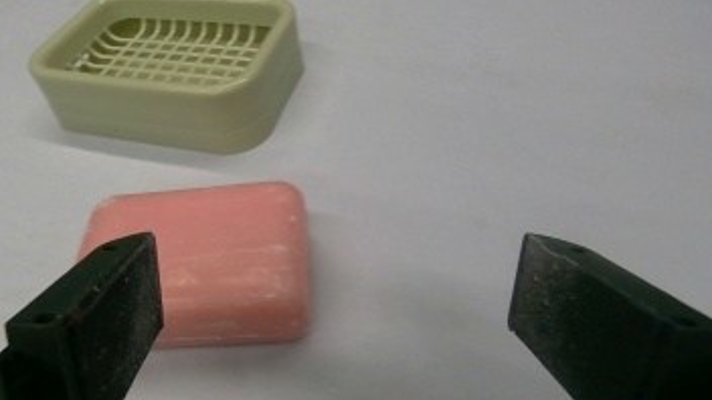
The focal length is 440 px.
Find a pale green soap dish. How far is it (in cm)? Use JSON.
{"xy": [160, 89], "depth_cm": 18.7}
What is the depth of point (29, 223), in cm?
19.4
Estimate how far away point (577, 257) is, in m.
0.080
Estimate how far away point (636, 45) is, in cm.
22.4
